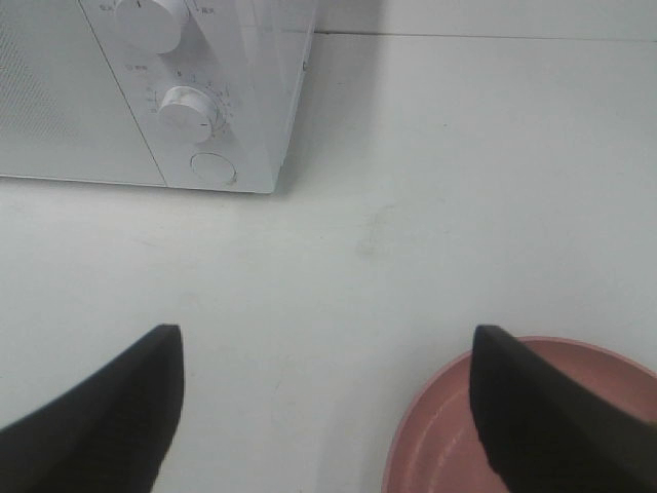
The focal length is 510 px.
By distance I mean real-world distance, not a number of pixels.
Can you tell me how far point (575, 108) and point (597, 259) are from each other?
174 mm

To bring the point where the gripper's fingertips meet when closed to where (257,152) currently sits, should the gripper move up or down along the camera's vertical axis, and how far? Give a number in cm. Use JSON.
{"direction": "up", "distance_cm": 8.8}

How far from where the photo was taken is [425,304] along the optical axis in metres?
0.378

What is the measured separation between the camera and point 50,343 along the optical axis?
0.372 m

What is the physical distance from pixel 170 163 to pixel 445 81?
0.289 meters

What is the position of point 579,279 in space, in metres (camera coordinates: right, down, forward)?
(0.187, 0.039, 0.386)

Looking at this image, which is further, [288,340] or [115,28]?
[288,340]

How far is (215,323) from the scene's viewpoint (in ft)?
1.235

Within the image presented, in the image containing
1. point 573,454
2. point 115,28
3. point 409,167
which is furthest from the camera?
point 409,167

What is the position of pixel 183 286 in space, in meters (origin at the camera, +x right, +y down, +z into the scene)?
(-0.112, 0.045, 0.397)

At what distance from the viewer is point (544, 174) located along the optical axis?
1.473 ft

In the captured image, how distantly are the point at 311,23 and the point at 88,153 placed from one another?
26.8cm

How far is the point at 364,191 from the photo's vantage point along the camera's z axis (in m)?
0.446

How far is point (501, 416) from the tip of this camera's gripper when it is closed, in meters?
0.039

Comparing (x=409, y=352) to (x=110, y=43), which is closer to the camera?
(x=110, y=43)

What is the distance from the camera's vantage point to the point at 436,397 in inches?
12.57

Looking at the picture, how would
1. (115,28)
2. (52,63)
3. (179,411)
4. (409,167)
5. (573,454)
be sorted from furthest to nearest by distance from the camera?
1. (409,167)
2. (52,63)
3. (115,28)
4. (179,411)
5. (573,454)

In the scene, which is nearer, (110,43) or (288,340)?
(110,43)

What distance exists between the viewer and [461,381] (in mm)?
327

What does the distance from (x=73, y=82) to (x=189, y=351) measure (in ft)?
0.660

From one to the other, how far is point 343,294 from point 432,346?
0.246 feet

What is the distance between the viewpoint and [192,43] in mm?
312

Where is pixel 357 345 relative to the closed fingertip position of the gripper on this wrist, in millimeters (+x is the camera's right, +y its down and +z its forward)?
(20, 52, 241)

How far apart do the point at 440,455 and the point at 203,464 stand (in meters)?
0.145

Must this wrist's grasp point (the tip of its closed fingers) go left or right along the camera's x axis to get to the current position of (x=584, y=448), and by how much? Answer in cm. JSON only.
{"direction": "right", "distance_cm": 3.7}

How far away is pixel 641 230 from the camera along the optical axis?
410mm

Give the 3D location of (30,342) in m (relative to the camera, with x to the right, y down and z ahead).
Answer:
(-0.215, 0.083, 0.374)
